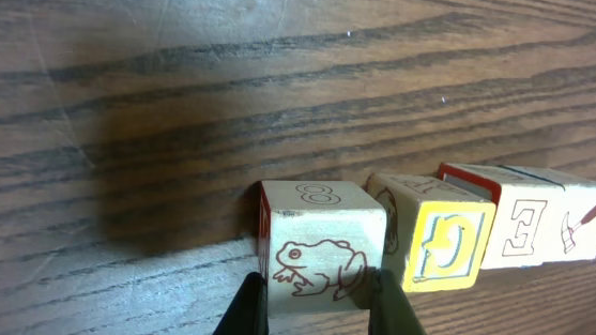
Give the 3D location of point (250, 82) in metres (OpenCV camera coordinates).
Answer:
(-0.014, -0.025, 0.102)

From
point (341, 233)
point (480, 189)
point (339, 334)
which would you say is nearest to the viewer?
point (341, 233)

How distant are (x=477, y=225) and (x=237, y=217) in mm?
75

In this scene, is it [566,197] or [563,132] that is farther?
[563,132]

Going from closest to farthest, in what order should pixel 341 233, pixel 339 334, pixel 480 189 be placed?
pixel 341 233, pixel 480 189, pixel 339 334

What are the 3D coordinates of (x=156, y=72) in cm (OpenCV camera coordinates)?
(-3.8, -2.5, 9.4)

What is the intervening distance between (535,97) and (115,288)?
16.9 centimetres

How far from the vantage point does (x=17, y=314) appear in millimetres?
99

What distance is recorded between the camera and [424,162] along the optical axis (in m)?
0.129

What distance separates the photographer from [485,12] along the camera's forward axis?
120mm

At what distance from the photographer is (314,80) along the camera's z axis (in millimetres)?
108

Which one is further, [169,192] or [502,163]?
[502,163]

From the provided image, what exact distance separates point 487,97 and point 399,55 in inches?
1.70

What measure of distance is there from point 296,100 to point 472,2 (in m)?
0.072

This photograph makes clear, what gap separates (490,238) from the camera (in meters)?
0.108

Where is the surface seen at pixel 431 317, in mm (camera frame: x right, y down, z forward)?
(60, 67, 151)

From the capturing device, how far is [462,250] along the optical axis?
0.343 feet

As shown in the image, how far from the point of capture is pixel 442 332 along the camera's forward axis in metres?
0.156

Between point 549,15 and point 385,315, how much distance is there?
0.437 feet

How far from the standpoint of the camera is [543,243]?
0.116m

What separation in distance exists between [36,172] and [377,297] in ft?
0.299

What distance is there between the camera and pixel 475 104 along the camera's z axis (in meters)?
0.129
